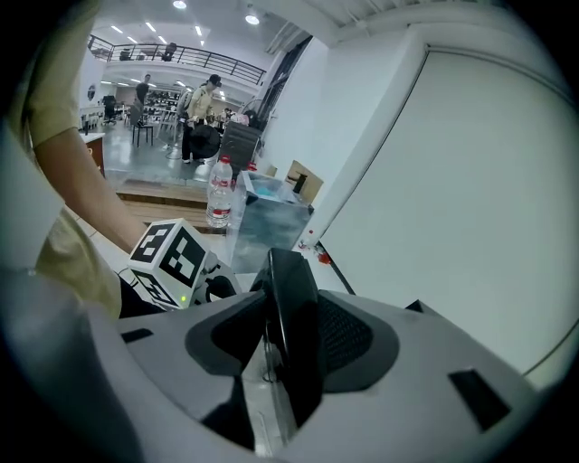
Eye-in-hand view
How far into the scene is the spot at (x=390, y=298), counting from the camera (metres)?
Roughly 0.710m.
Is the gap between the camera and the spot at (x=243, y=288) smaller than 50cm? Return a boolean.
false
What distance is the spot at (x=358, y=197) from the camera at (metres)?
Looks like 0.993m.
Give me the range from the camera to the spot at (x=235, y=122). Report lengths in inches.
61.0in or so.
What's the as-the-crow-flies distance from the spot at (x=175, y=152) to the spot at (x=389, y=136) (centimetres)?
~352.9cm
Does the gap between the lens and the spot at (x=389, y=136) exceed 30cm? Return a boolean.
true
